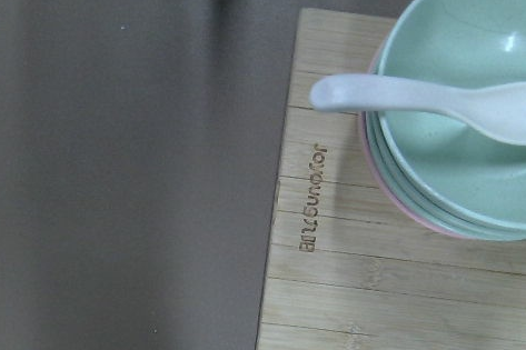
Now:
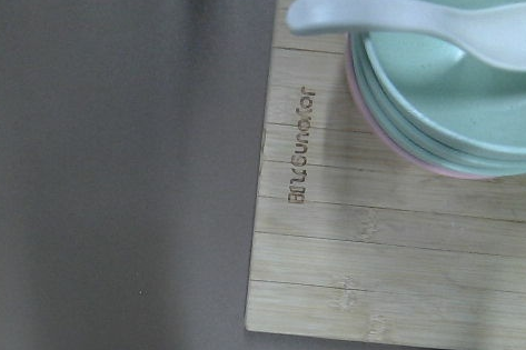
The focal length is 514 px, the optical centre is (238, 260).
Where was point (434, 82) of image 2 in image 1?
[440, 150]
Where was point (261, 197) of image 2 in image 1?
[274, 244]
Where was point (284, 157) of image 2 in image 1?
[296, 208]
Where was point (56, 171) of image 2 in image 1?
[79, 214]
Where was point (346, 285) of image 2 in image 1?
[352, 329]
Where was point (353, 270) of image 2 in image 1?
[359, 316]
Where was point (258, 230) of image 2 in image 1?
[270, 276]
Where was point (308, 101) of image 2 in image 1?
[320, 157]
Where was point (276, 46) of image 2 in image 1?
[292, 105]
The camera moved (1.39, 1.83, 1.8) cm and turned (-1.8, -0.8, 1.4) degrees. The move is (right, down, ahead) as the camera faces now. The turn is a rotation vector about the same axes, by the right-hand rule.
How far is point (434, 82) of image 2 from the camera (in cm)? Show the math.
Match in image 1: (440, 150)
Lens distortion: small
With the camera's turn undone = (440, 150) rotated by (1.8, 0.8, -1.4) degrees = (447, 127)
Shift in y = 127 − 82 = 45 px
Pixels from centre = 127 − 260 = -133 px
Depth = (focal length × move down − pixels from centre × move ahead) ÷ shift = (514 × 1.83 − (-133) × 1.8) ÷ 45 = (940.62 − (-239.4)) ÷ 45 = 1180.02 ÷ 45 = 26.2 cm
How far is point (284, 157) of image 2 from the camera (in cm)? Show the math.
Match in image 1: (296, 208)
Lens distortion: small
With the camera's turn undone = (296, 208) rotated by (1.8, 0.8, -1.4) degrees = (302, 190)
Shift in y = 190 − 157 = 33 px
Pixels from centre = 190 − 260 = -70 px
Depth = (focal length × move down − pixels from centre × move ahead) ÷ shift = (514 × 1.83 − (-70) × 1.8) ÷ 33 = (940.62 − (-126)) ÷ 33 = 1066.62 ÷ 33 = 32.3 cm
